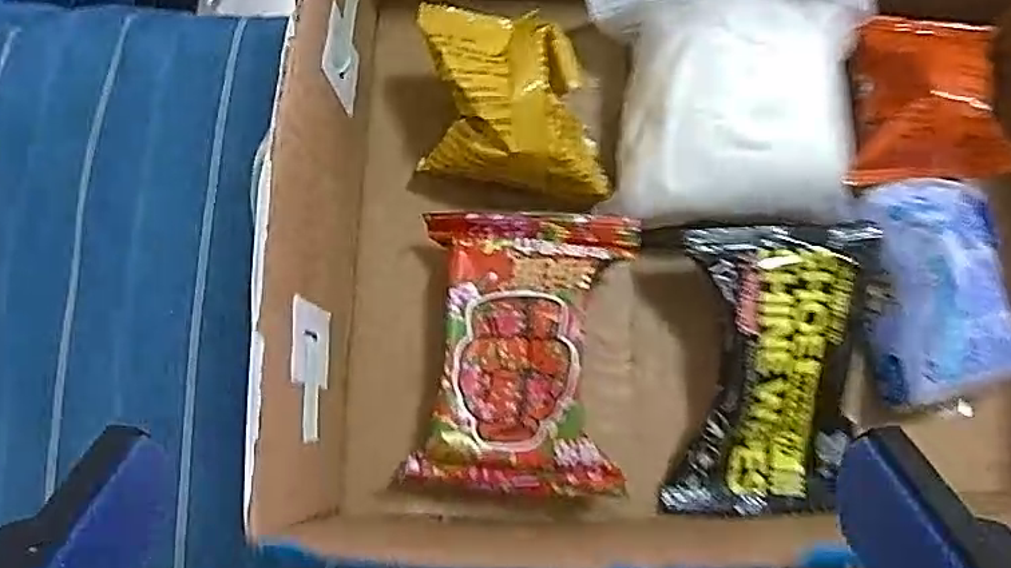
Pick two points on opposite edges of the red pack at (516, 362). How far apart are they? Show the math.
Physical size ≈ 10.6 cm
Edges: (510, 496), (523, 214)
Apparent size = sqrt((523 - 510)^2 + (496 - 214)^2) = 282 px
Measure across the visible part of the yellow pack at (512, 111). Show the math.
Physical size ≈ 7.0 cm
Edges: (512, 18), (512, 191)
Apparent size = 191 - 18 = 173 px
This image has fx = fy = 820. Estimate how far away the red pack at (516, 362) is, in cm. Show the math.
Depth = focal length * physical size / apparent size = 820 * 10.6 / 282 = 30.8 cm
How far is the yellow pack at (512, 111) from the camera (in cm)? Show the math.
Depth = focal length * physical size / apparent size = 820 * 7.0 / 173 = 33.2 cm
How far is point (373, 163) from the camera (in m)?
0.355
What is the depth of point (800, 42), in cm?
31.2
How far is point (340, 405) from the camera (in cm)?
31.1
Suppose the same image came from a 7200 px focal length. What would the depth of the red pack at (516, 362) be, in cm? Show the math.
Depth = focal length * physical size / apparent size = 7200 * 10.6 / 282 = 270.6 cm
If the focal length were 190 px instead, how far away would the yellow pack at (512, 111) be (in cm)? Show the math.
Depth = focal length * physical size / apparent size = 190 * 7.0 / 173 = 7.7 cm
